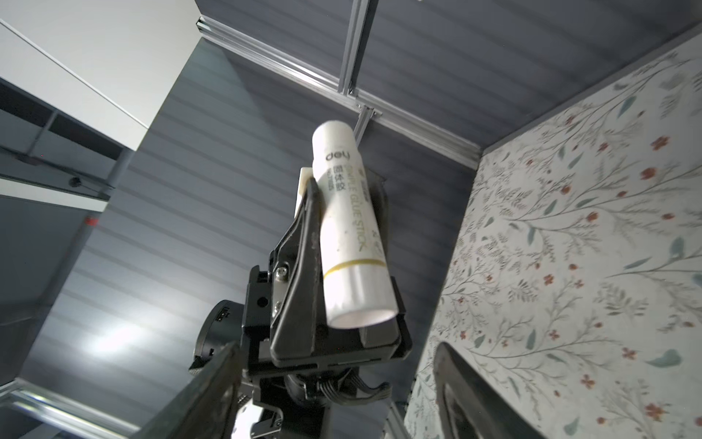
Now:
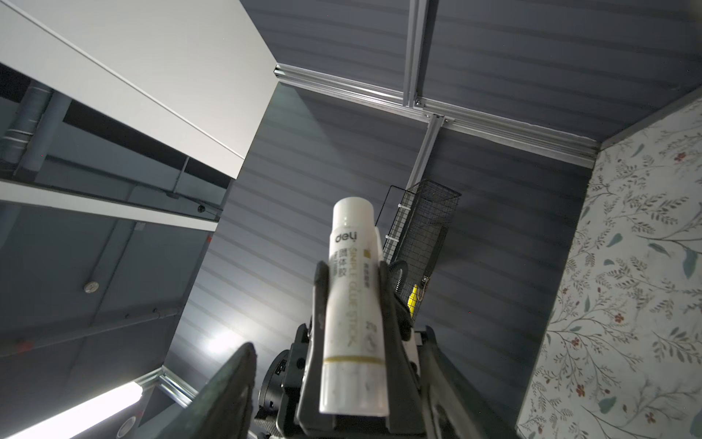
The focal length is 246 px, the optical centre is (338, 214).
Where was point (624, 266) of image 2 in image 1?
[494, 240]
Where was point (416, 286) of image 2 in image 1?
hidden
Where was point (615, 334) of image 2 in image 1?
[486, 290]
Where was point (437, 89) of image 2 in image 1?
[370, 82]
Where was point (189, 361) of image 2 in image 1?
[64, 367]
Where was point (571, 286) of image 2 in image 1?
[459, 258]
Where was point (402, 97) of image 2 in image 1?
[337, 83]
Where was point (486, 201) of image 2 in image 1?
[403, 189]
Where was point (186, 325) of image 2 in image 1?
[60, 322]
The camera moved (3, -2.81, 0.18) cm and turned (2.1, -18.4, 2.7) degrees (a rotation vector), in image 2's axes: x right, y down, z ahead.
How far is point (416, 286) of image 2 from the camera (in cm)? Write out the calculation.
Same point in image 1: hidden, so can't triangulate
Depth ≈ 53.2 cm
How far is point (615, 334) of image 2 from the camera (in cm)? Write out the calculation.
Same point in image 1: (486, 290)
Lens distortion: small, but non-square pixels can throw off triangulation
Depth ≈ 37.9 cm
